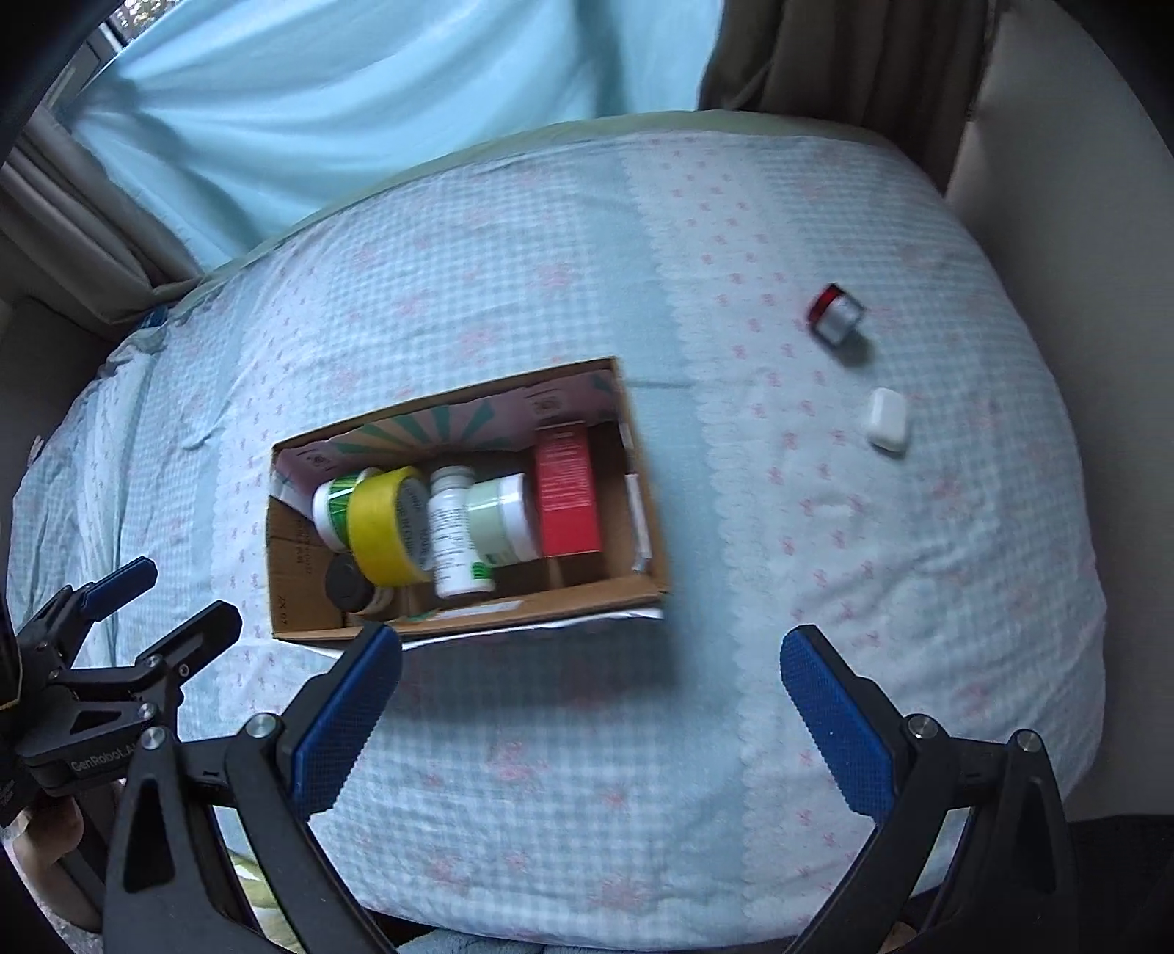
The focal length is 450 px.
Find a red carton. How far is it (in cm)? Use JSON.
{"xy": [569, 518], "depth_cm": 33.2}
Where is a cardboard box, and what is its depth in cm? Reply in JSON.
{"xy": [486, 425], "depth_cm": 34.6}
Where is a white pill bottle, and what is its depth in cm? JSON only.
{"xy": [462, 574], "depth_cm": 33.0}
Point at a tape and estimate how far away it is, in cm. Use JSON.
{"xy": [389, 505], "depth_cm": 30.6}
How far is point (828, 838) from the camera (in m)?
0.263
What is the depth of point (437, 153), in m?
0.685
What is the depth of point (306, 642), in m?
0.285
